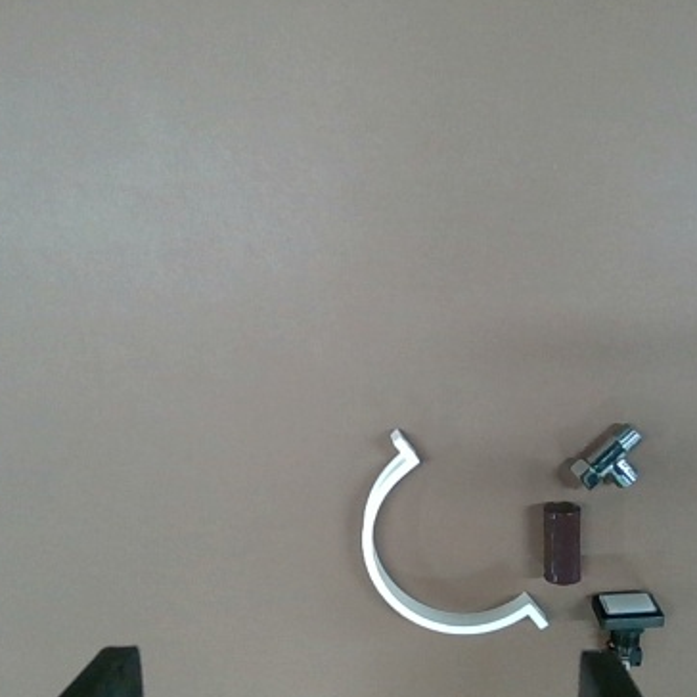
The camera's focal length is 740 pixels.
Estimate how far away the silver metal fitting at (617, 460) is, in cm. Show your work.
Real size ≈ 5.8 cm
Opposite edges: (587, 487), (643, 437)
Size in the image = sqrt((643 - 587)^2 + (487 - 437)^2) = 75 px
Depth = focal length * real size / size in the image = 740 * 5.8 / 75 = 57.2 cm
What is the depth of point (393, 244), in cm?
56.3
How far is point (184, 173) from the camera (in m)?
0.550
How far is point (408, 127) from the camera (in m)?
0.547
